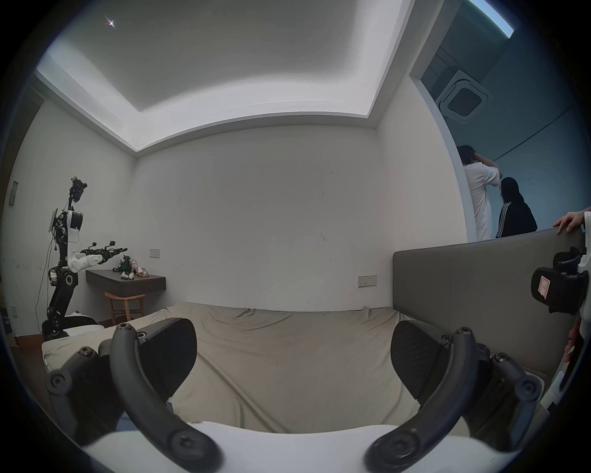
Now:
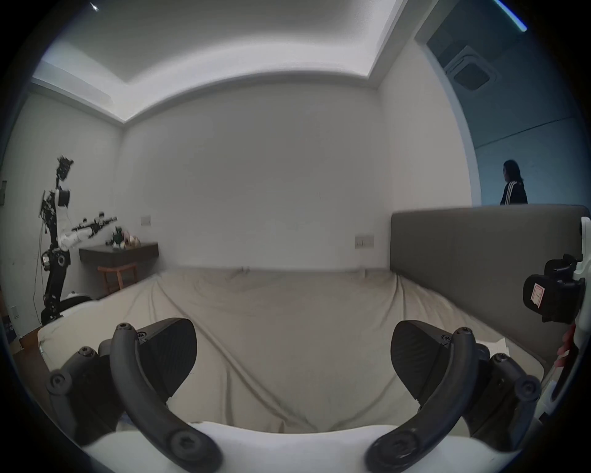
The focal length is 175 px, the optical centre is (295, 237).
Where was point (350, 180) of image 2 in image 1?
[352, 223]
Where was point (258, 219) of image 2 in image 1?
[265, 261]
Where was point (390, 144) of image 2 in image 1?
[389, 185]
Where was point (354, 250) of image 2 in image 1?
[357, 290]
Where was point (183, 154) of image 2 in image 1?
[193, 193]
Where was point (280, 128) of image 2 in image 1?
[286, 173]
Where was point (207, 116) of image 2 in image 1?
[218, 157]
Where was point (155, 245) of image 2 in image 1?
[163, 278]
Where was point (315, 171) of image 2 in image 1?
[320, 215]
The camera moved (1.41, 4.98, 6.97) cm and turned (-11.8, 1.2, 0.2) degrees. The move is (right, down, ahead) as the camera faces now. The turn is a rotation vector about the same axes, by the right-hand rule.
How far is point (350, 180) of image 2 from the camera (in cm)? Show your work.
In image 1: (352, 223)
Lens distortion: small
Corrected for the turn = (352, 223) rotated by (11.8, -1.2, -0.2) degrees = (350, 186)
Parallax in y = 186 − 180 = 6 px, too small to triangulate
Depth ≈ 140.6 cm
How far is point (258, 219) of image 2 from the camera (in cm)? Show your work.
In image 1: (265, 261)
Lens distortion: small
Corrected for the turn = (265, 261) rotated by (11.8, -1.2, -0.2) degrees = (261, 225)
Parallax in y = 225 − 219 = 6 px, too small to triangulate
Depth ≈ 144.7 cm
